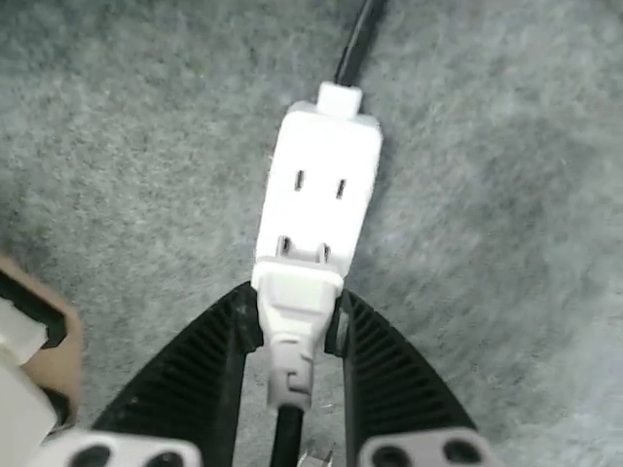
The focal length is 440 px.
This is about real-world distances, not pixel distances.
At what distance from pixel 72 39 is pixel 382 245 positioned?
12.1 centimetres

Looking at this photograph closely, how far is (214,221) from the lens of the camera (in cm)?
16.1

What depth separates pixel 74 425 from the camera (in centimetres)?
21.8

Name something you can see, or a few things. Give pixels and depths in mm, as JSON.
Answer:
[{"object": "plug", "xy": [293, 335], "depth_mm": 116}, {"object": "outlet", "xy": [321, 190], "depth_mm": 132}]

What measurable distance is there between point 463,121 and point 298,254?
68mm

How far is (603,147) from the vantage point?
144mm

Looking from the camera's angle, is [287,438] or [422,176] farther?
[422,176]

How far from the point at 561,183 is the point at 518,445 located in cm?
13.9

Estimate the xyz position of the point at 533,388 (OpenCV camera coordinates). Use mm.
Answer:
(101, 71, 197)

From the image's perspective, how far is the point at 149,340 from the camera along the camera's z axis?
0.622 ft

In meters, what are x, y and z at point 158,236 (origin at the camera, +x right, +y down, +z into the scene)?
(-0.056, 0.003, 0.165)

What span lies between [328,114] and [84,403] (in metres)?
0.181

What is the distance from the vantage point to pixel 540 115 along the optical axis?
140 mm

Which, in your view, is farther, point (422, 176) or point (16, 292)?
point (16, 292)

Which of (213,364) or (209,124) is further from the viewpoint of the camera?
(209,124)

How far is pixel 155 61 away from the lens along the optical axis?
0.442ft

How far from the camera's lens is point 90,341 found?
192mm

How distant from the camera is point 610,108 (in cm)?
13.8
